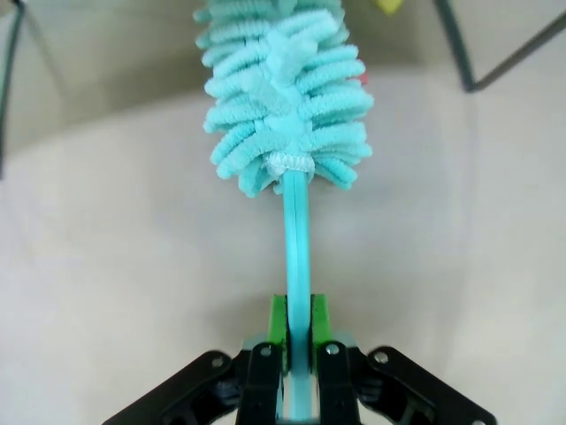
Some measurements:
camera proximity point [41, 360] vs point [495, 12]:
point [495, 12]
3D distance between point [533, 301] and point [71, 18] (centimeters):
45
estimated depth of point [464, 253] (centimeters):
17
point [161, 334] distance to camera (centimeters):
21
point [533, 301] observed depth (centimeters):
16
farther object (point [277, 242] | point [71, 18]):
point [71, 18]
